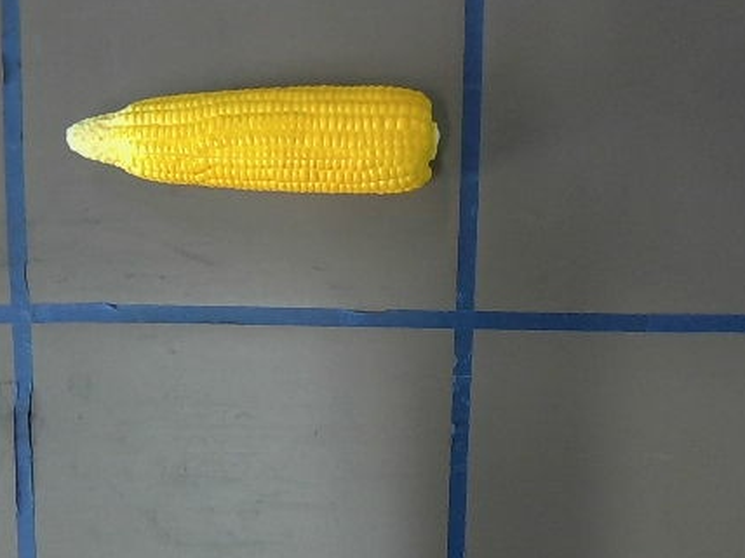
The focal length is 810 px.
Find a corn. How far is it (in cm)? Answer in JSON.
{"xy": [260, 141], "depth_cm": 37.6}
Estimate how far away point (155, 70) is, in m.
0.418
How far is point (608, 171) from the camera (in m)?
0.417
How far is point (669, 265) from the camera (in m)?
0.422
